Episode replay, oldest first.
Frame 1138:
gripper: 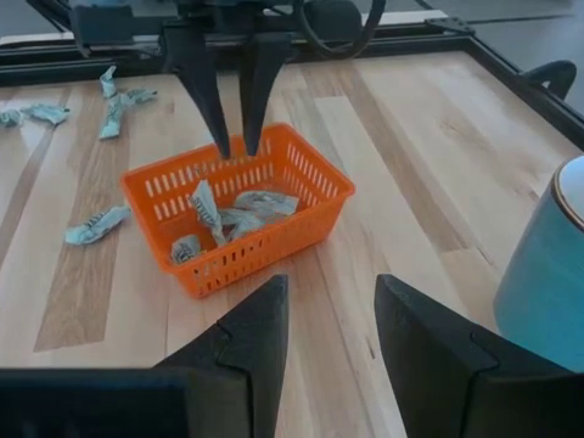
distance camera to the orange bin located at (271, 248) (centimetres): 29
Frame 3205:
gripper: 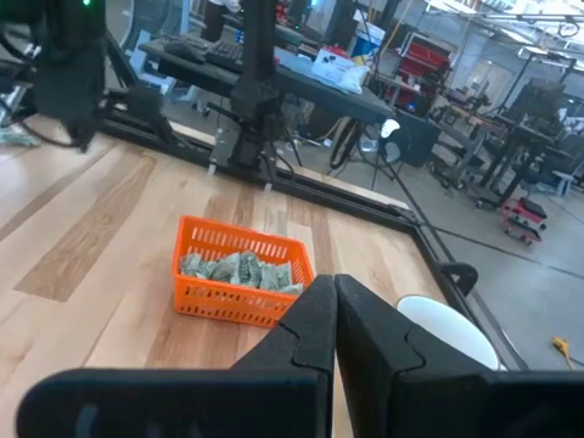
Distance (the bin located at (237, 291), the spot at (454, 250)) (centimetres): 306
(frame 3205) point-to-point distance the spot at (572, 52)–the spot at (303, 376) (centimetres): 553
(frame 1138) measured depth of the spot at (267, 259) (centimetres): 30
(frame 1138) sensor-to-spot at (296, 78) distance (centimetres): 54
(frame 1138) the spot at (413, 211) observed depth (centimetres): 36
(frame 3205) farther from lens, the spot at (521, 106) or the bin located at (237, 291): spot at (521, 106)
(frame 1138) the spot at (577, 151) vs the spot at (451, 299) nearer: spot at (451, 299)
